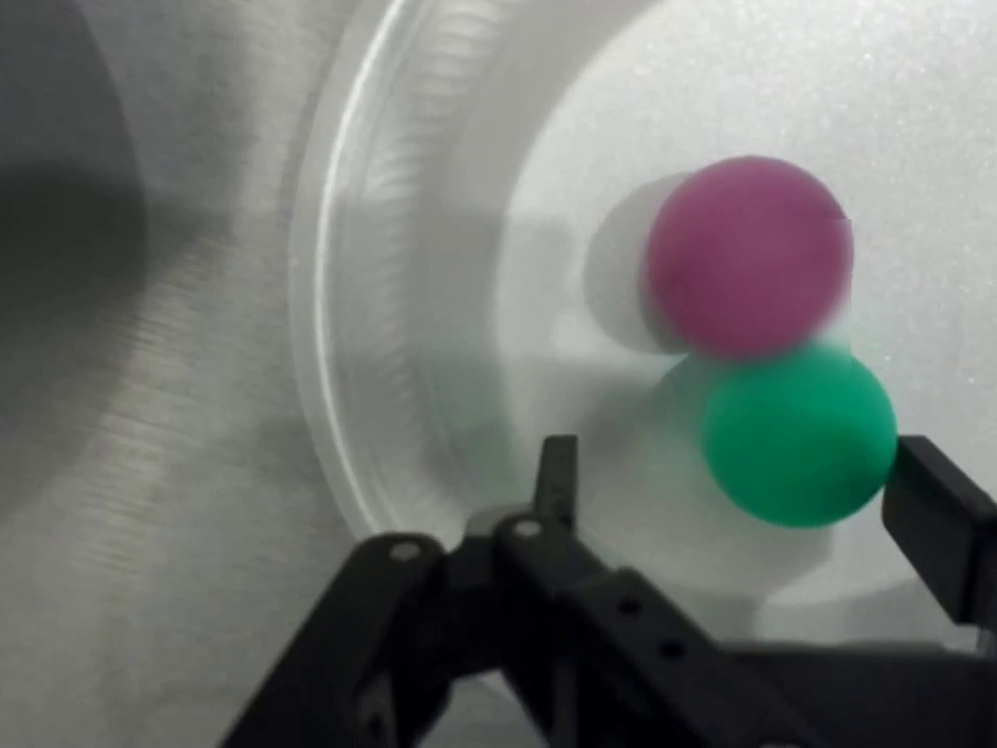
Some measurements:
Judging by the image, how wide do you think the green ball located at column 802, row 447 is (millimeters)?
39 mm
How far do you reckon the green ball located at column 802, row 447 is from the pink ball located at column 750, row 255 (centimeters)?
4.1 cm
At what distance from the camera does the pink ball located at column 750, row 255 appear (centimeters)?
13.9 cm
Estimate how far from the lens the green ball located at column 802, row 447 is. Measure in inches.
6.0 in
